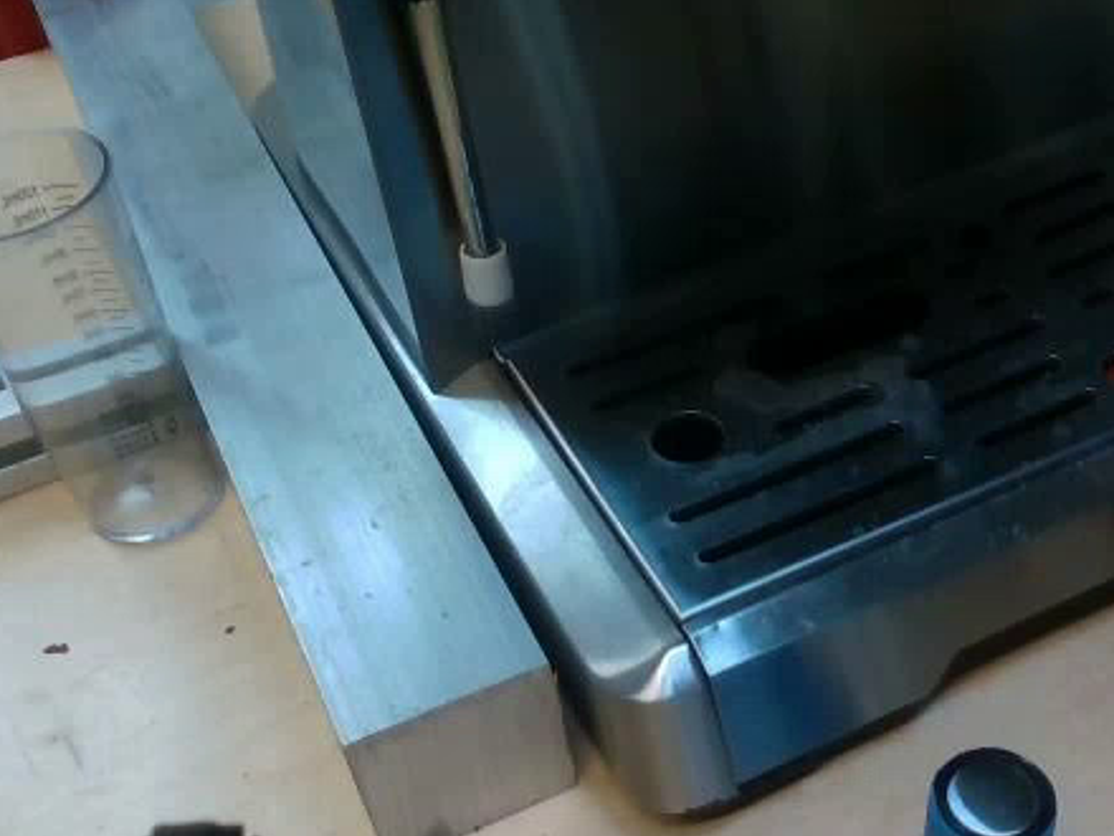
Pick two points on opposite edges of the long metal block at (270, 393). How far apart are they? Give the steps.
Actual size ≈ 5.0 cm
Edges: (208, 420), (377, 350)
Apparent size = sqrt((377 - 208)^2 + (420 - 350)^2) = 183 px
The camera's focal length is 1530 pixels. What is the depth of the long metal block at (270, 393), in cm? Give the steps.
Depth = focal length * actual size / apparent size = 1530 * 5.0 / 183 = 41.8 cm
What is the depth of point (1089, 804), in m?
0.380
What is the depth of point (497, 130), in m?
0.380
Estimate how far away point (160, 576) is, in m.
0.452
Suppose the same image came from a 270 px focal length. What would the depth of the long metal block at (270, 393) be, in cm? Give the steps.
Depth = focal length * actual size / apparent size = 270 * 5.0 / 183 = 7.4 cm
